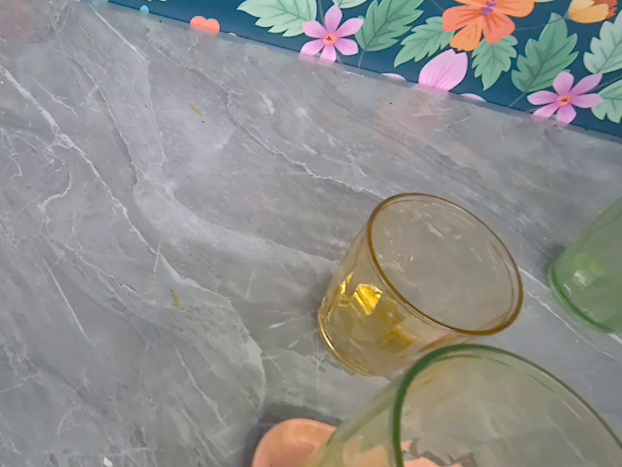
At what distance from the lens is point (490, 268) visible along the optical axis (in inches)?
12.78

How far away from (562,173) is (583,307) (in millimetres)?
156

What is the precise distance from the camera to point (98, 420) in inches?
10.31

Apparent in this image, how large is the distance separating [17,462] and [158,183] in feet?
0.701

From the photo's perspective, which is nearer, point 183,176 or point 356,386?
point 356,386

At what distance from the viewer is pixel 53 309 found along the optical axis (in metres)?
0.283

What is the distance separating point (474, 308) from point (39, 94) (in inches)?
13.76

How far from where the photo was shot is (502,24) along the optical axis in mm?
566

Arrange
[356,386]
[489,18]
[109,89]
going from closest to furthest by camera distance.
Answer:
[356,386] → [109,89] → [489,18]

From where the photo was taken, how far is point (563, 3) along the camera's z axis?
1.823ft

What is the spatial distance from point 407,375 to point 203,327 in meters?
0.169

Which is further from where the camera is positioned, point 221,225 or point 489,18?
point 489,18

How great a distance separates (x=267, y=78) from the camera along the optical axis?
493 mm

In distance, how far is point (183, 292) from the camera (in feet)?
1.083

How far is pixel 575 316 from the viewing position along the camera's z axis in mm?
461

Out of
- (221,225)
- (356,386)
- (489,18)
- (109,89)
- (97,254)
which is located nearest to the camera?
(97,254)

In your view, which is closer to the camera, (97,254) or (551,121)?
(97,254)

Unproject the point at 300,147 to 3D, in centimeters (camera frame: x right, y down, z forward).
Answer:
(-1.4, -7.1, 45.7)

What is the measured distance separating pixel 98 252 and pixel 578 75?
517mm

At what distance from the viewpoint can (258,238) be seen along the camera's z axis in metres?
0.383

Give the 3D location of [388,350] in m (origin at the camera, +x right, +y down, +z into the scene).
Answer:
(0.039, 0.064, 0.320)

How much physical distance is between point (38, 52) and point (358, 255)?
333mm

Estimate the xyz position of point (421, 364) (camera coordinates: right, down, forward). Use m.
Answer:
(0.034, 0.042, 0.192)
